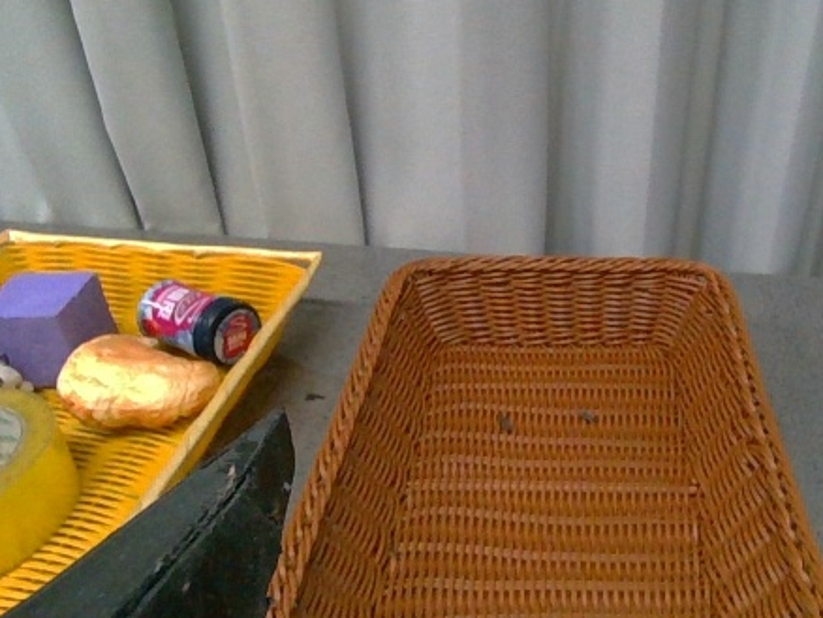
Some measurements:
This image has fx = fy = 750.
How big is the gap between the gripper tips and the dark brown woven wicker basket at (543, 538)? Round it.
Approximately 32 cm.
